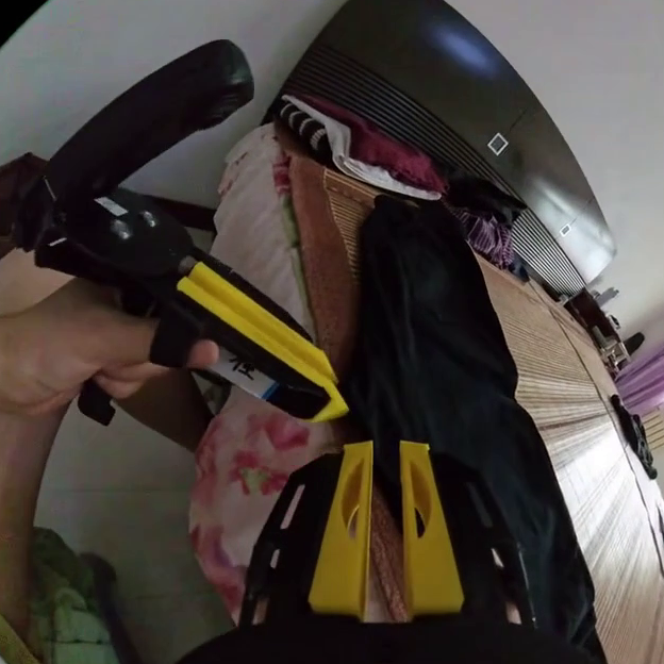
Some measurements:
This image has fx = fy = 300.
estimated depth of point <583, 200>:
1.412 metres
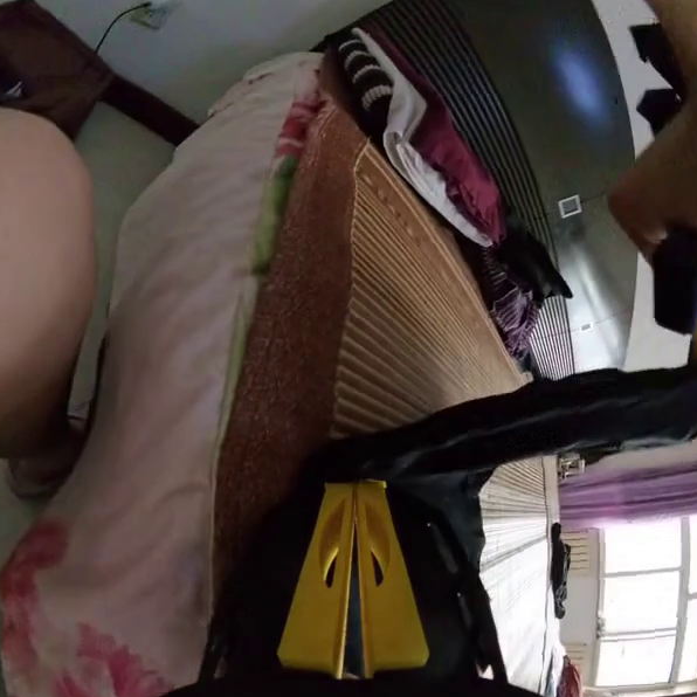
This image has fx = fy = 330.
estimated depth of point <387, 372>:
0.338 metres
